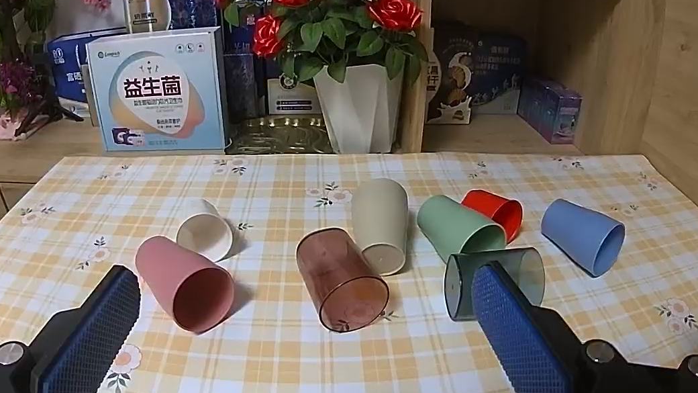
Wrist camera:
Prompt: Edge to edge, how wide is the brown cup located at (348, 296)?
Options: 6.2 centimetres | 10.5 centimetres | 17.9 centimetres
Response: 6.2 centimetres

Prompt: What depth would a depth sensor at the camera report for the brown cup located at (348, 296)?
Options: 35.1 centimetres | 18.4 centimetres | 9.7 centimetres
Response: 35.1 centimetres

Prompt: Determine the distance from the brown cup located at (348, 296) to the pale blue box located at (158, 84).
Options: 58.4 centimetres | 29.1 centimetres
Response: 58.4 centimetres

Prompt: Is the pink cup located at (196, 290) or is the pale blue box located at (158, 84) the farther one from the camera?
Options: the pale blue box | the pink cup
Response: the pale blue box

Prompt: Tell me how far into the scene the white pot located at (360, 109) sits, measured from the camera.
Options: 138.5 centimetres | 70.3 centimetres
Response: 70.3 centimetres

